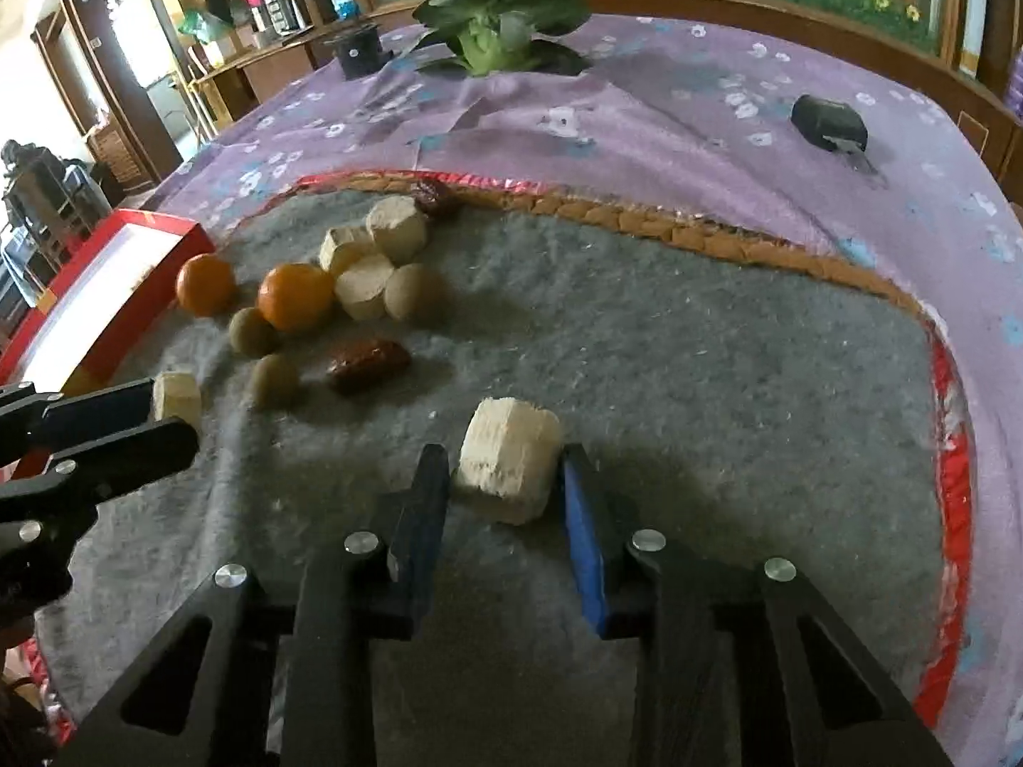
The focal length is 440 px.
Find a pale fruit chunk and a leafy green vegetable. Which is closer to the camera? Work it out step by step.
Pale fruit chunk: at (512, 444), depth ≈ 11.0 cm
Leafy green vegetable: at (484, 17), depth ≈ 29.2 cm
Depths: 11.0 < 29.2
Closer to the camera: pale fruit chunk
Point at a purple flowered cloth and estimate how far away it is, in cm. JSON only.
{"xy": [702, 149], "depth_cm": 20.2}
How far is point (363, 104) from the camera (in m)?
0.37
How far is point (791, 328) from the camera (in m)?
0.14
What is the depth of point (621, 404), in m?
0.14
